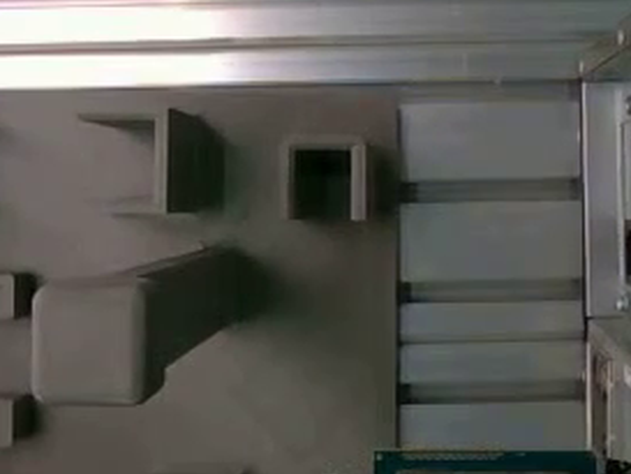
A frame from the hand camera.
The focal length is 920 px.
pixel (x=156, y=250) camera distance	37.0 centimeters
pixel (x=75, y=197) distance from lens	37.4 centimeters
pixel (x=373, y=322) camera distance	36.2 centimeters
depth to pixel (x=576, y=172)	35.3 centimeters
